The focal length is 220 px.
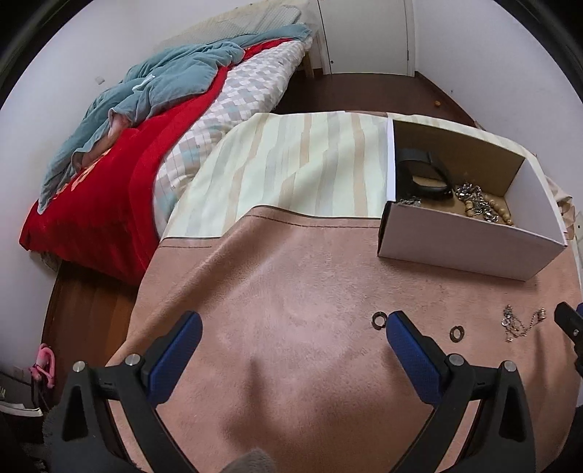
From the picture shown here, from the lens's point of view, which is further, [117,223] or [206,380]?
[117,223]

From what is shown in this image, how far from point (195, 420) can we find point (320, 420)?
10.3 cm

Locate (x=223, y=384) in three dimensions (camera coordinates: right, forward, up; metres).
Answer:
(-0.056, 0.148, -0.109)

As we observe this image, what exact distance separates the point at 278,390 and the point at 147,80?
85.8 centimetres

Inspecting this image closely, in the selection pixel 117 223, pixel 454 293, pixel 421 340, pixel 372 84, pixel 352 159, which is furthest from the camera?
pixel 372 84

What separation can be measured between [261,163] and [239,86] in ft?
1.268

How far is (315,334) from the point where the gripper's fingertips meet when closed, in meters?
0.046

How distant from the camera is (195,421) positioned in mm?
131

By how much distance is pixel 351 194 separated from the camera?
221mm

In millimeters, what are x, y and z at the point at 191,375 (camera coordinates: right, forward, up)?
(-87, 153, -110)

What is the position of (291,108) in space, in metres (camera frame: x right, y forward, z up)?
(-0.011, 1.306, 0.936)

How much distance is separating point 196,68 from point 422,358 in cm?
73.2

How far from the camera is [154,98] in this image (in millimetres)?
428

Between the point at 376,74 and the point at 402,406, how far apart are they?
7.924ft

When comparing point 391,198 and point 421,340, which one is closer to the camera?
point 421,340

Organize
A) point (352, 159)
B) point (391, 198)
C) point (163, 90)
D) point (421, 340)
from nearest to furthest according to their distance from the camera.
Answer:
point (421, 340) < point (391, 198) < point (352, 159) < point (163, 90)

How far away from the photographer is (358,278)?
0.176m

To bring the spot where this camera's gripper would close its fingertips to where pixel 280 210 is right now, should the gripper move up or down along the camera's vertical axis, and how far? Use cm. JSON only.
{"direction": "up", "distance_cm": 6.9}

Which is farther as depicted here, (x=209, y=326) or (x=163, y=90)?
(x=163, y=90)

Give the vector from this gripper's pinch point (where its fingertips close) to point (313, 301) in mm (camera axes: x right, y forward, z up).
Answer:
(16, 43, -8)

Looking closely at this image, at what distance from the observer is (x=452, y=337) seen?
0.432 ft

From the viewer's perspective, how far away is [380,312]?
15.6 cm

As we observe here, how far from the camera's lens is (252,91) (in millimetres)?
454

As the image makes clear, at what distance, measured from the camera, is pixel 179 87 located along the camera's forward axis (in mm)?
413

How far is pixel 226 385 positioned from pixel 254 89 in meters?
0.603

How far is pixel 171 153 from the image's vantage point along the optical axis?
290 mm

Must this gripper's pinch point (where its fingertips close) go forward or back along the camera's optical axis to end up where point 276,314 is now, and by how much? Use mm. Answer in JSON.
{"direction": "forward", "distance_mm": 43}
